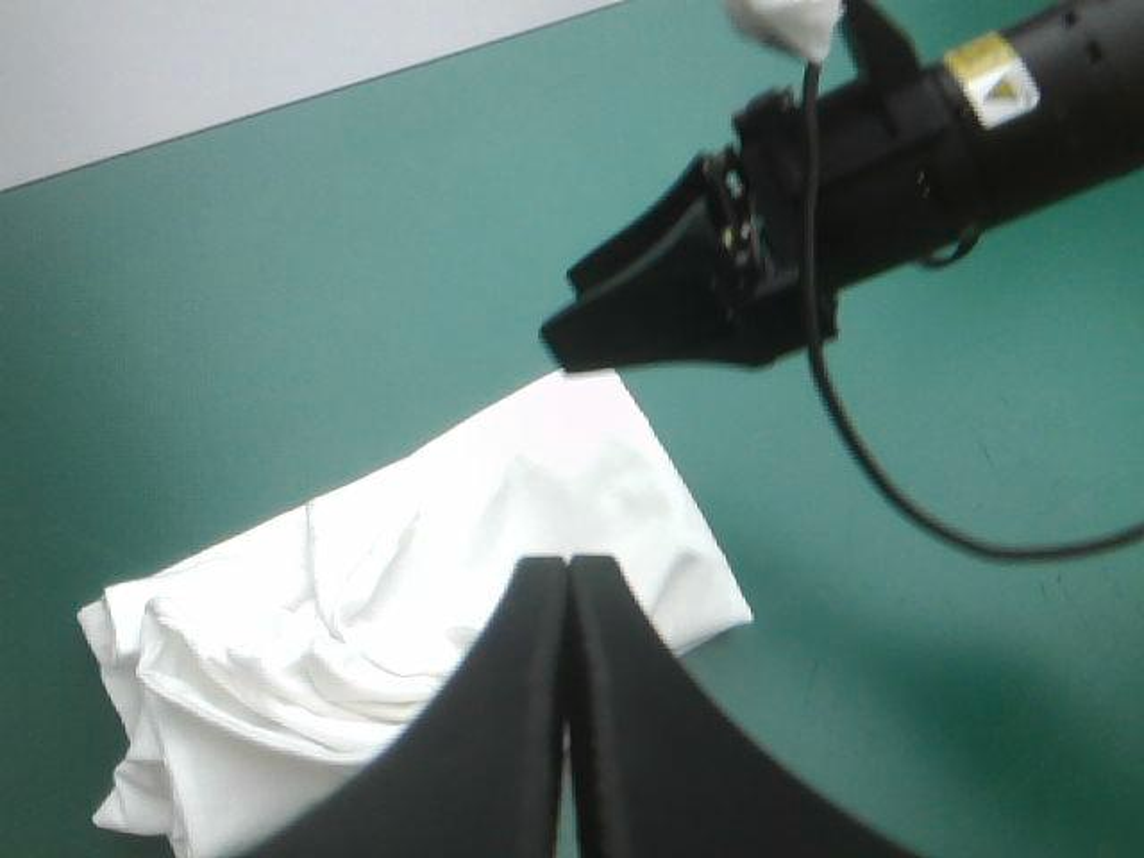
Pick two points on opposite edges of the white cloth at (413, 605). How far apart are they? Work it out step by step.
Actual span ~ 27.8 cm
Opposite edges: (129, 735), (682, 483)
Apparent span = sqrt((682 - 129)**2 + (735 - 483)**2) = 608 px
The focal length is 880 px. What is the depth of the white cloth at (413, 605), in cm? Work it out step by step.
Distance from the camera = focal length * actual span / apparent span = 880 * 27.8 / 608 = 40.2 cm
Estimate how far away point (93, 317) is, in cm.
46.7
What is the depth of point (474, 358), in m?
0.490
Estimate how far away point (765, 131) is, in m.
0.266
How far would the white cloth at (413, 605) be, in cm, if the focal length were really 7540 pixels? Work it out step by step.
Distance from the camera = focal length * actual span / apparent span = 7540 * 27.8 / 608 = 344.8 cm
